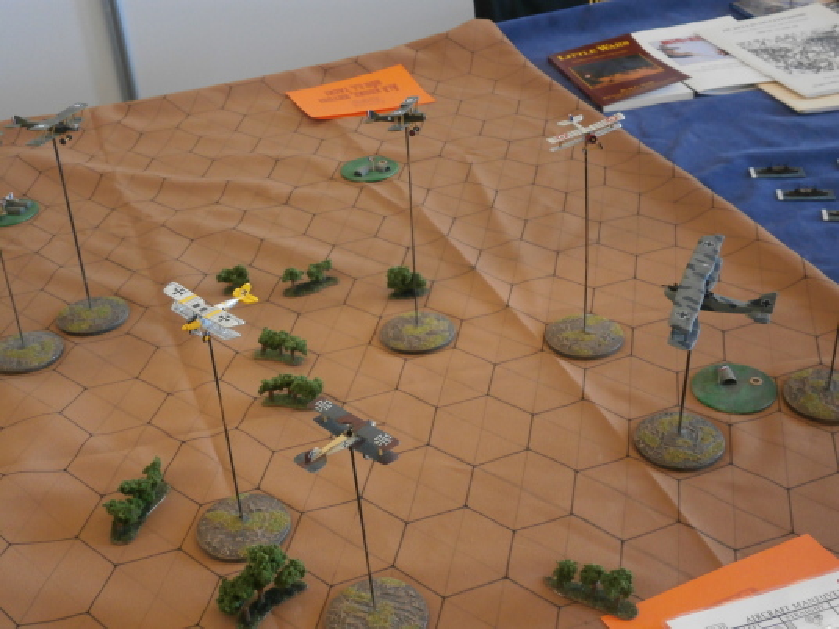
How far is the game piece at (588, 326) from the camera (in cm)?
89.5
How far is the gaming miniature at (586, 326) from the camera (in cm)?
89.5
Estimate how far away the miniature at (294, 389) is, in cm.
88.8
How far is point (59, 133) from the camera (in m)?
0.936
